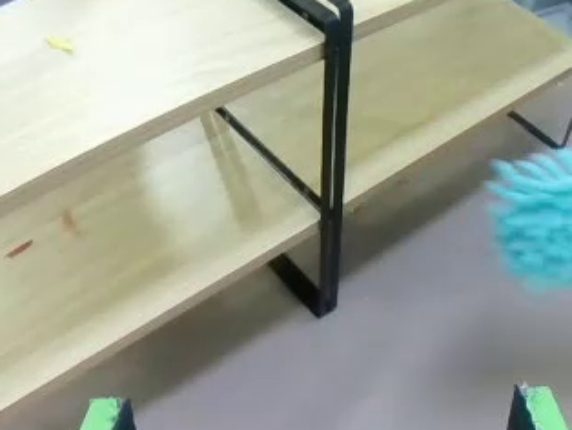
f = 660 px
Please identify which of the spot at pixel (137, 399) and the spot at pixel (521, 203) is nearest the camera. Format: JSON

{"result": "spot at pixel (521, 203)"}

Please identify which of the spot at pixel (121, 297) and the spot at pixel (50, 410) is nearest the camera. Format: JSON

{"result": "spot at pixel (121, 297)"}

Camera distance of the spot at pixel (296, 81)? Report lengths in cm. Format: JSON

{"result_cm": 67}

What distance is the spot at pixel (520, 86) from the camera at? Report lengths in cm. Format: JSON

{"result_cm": 66}

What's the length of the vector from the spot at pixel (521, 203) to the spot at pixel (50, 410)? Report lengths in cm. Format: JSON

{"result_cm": 48}

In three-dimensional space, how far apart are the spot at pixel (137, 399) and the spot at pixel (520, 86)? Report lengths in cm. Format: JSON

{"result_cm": 51}

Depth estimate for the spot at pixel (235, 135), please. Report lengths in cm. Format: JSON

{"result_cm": 63}

